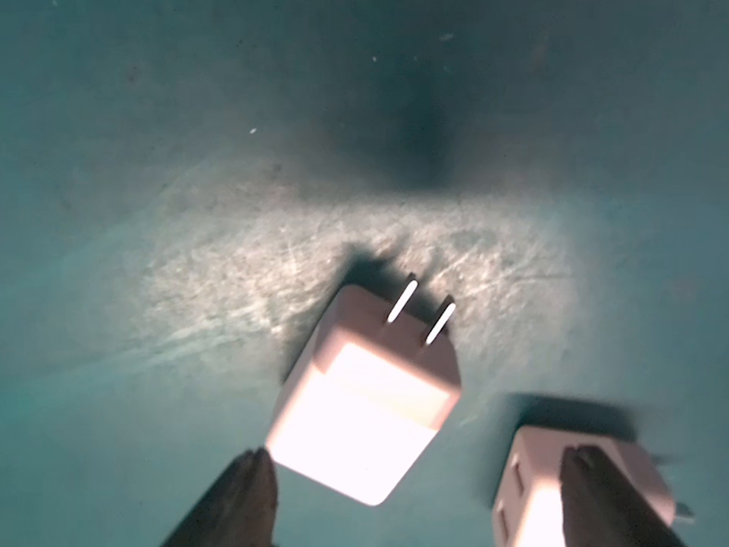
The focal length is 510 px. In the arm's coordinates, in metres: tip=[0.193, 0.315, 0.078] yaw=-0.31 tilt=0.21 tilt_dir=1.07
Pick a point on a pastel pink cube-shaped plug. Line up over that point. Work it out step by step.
Pastel pink cube-shaped plug: at (373, 386)
Going straight down, the gripper lands at: (398, 379)
Offset right in the image ~ -0.007 m
Offset up in the image ~ -0.001 m
Image right, in the arm's axes = (cos(yaw), sin(yaw)) = (cos(-0.31), sin(-0.31)) = (0.952, -0.305)
Image up, in the arm's axes = (-sin(yaw), cos(yaw)) = (0.305, 0.952)
Move = offset right * image right + offset up * image up = -0.007 * (0.952, -0.305) + (-0.001) * (0.305, 0.952) = (-0.007, 0.001) m
New position = tip + move = (0.193, 0.315) + (-0.007, 0.001) = (0.186, 0.316) m
Length of the move = sqrt((-0.007)**2 + 0.001**2) = 0.007 m
Already lined up (within 0.02 m)? 0.007 < 0.02, so yes
